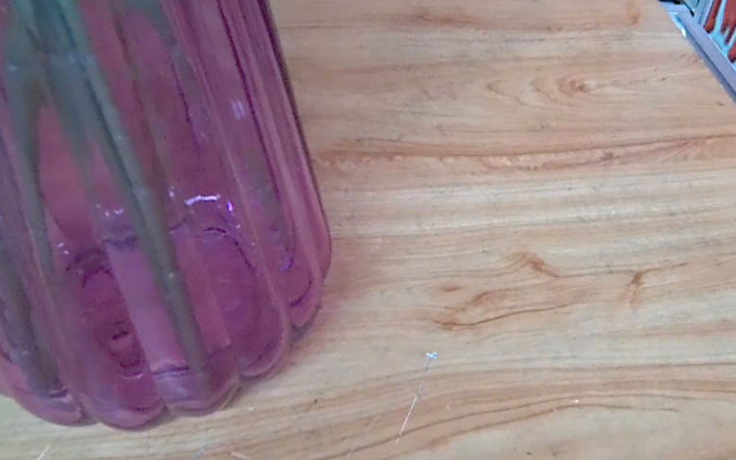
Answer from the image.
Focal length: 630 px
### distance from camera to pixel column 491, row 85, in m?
0.320 m

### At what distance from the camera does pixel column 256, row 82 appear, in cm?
15.7 cm

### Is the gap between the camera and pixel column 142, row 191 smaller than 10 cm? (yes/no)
No

